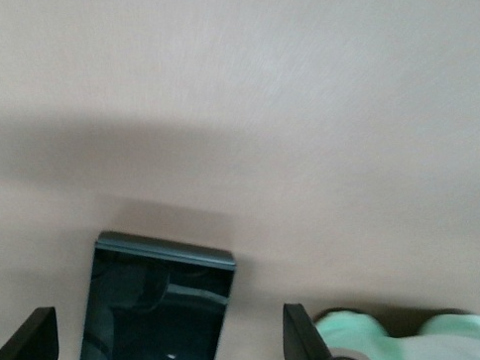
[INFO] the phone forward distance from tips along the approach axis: 2.5 centimetres
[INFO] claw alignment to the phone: Left 0.9 centimetres and down 1.9 centimetres
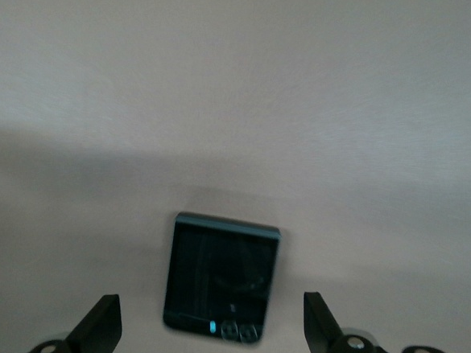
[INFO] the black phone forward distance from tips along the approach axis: 4.0 centimetres
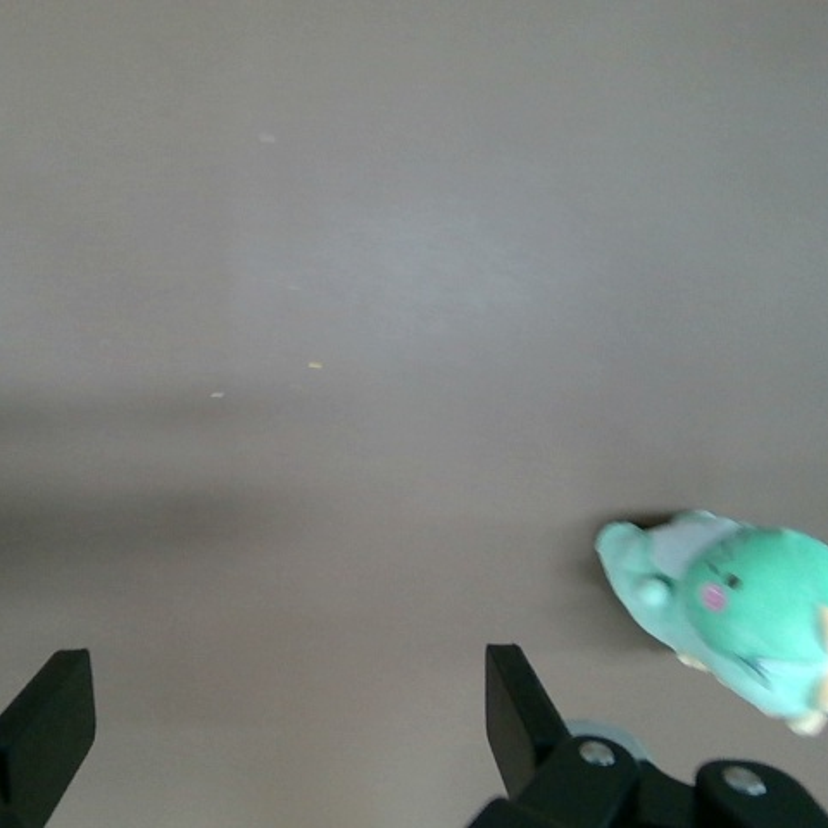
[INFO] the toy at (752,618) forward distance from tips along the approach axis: 22.7 centimetres
